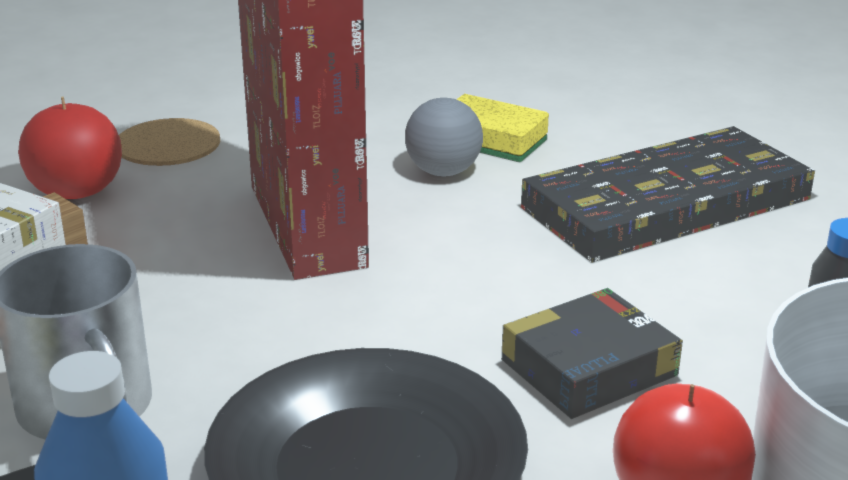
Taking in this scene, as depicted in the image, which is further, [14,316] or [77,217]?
[77,217]

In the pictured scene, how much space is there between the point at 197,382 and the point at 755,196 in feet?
1.543

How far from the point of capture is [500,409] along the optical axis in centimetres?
73.7

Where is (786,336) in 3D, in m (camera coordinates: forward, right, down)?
(0.712, 0.211, 0.056)

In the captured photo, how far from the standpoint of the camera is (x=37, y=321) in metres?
0.695

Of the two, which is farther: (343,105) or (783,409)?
(343,105)

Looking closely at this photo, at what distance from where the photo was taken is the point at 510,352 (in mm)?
800

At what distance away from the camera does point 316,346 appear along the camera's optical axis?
0.827m

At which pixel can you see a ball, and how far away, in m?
[443,136], 1.008 m

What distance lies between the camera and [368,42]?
133.4cm

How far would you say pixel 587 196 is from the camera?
0.959 meters

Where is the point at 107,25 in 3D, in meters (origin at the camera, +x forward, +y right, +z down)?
(1.378, -0.356, -0.241)

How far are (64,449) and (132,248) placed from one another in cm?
43.2

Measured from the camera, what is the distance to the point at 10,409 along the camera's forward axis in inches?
30.15

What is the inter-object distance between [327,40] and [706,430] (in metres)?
0.362

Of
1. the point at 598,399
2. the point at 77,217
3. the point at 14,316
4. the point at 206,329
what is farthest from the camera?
the point at 77,217

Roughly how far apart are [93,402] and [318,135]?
37.1 centimetres

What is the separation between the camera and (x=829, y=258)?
0.766m
